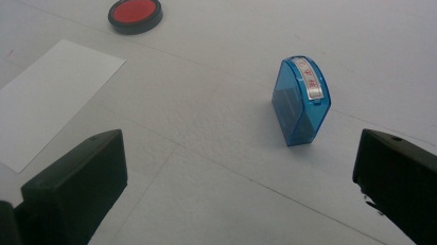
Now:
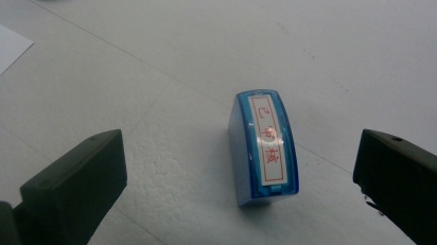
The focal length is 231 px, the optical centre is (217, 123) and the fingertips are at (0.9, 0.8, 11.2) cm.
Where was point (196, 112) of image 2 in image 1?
[247, 93]
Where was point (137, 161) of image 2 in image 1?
[210, 125]
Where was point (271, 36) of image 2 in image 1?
[291, 43]
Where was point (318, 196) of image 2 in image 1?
[345, 137]
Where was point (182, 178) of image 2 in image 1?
[244, 133]
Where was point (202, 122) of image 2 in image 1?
[252, 98]
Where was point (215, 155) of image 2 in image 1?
[265, 117]
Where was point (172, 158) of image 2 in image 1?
[235, 121]
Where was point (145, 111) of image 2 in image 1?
[211, 95]
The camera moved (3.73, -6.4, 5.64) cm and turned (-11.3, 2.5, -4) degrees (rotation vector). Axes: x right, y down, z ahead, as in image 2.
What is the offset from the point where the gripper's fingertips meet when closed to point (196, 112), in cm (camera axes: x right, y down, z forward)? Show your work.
Match in image 1: (247, 93)
Lens distortion: small
Without the rotation = (247, 93) rotated by (11.3, -2.5, 4) degrees = (242, 47)
Disparity in y = 47 − 112 = -65 px
Pixels from centre = 47 − 123 = -76 px
Depth = (focal length × move down − pixels from centre × move ahead) / disparity = (231 × (-6.4) − (-76) × 5.64) / (-65) = (-1478.4 − (-428.64)) / (-65) = -1049.76 / (-65) = 16.2 cm
Right of the camera = (x − centre x) × depth / focal length = (196 − 217) × 16.2 / 231 = -1.5 cm
Down from the camera = (y − centre y) × depth / focal length = (112 − 123) × 16.2 / 231 = -0.8 cm
Offset = (right, down, depth) − fingertips = (-1.5, -0.8, 16.2) − (0.9, 0.8, 11.2) = (-2.4, -1.6, 5.0) cm
Between the fingers? no
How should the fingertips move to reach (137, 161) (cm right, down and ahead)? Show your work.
Match in image 1: (210, 125)
Lens distortion: small
Without the rotation = (210, 125) rotated by (11.3, -2.5, 4) degrees = (201, 78)
Disparity in y = 78 − 161 = -83 px
Pixels from centre = 78 − 123 = -45 px
Depth = (focal length × move down − pixels from centre × move ahead) / disparity = (231 × (-6.4) − (-45) × 5.64) / (-83) = (-1478.4 − (-253.8)) / (-83) = -1224.6 / (-83) = 14.8 cm
Right of the camera = (x − centre x) × depth / focal length = (137 − 217) × 14.8 / 231 = -5.1 cm
Down from the camera = (y − centre y) × depth / focal length = (161 − 123) × 14.8 / 231 = 2.4 cm
Offset = (right, down, depth) − fingertips = (-5.1, 2.4, 14.8) − (0.9, 0.8, 11.2) = (-6.0, 1.6, 3.6) cm
Between the fingers? no
